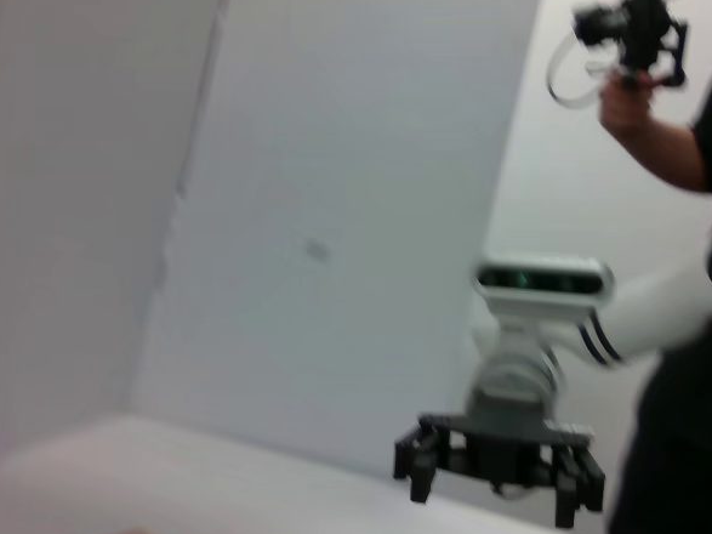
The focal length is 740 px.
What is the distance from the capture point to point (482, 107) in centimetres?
91.9

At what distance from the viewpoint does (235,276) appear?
961 mm

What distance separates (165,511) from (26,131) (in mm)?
362

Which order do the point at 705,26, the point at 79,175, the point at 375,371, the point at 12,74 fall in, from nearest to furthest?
the point at 12,74, the point at 79,175, the point at 375,371, the point at 705,26

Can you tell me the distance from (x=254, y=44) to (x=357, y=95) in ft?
0.51

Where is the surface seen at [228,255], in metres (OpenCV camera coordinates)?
(-0.167, -0.015, 0.964)

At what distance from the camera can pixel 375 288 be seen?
933mm

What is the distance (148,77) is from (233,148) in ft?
0.52

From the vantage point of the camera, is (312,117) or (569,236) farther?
(569,236)

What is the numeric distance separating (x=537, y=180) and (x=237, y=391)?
3.853ft

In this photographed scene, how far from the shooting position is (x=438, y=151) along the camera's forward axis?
925 millimetres

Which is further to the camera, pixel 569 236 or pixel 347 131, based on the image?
pixel 569 236

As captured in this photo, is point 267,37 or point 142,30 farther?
point 267,37

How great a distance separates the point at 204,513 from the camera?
26.80 inches

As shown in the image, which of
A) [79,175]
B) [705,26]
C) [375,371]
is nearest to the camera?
[79,175]

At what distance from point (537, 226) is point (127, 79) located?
50.60 inches

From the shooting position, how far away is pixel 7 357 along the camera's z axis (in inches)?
27.85

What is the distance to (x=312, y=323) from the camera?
944 mm

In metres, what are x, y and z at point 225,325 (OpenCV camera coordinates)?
(-0.171, 0.077, 0.961)

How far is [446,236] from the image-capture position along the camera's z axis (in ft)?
3.02

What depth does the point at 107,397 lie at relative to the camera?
926 mm

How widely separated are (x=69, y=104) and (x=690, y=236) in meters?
1.55

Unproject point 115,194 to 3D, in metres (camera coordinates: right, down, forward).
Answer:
(-0.271, -0.082, 0.831)
